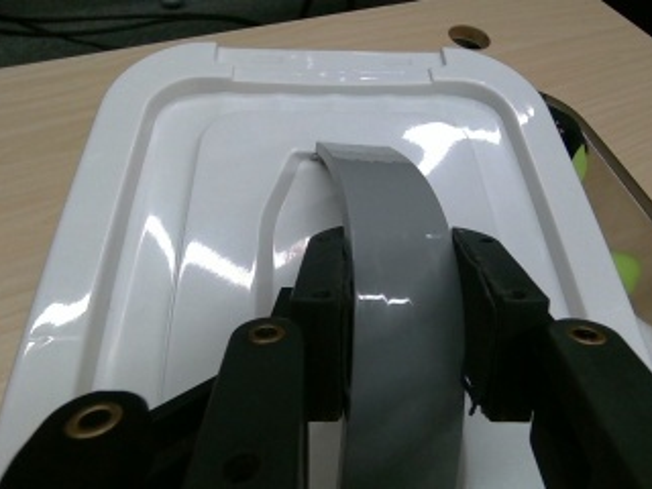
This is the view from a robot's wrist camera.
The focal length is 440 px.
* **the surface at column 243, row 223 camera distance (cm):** 15
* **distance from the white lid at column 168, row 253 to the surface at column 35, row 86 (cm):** 35
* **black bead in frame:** no
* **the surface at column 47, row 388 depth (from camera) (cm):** 10
